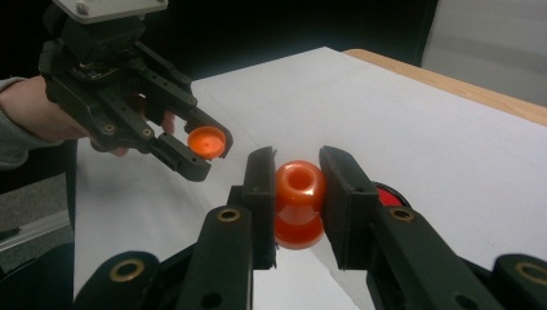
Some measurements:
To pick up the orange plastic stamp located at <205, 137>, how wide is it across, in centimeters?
It's about 2.5 centimeters across.
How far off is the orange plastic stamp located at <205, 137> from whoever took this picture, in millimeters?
204 millimeters.
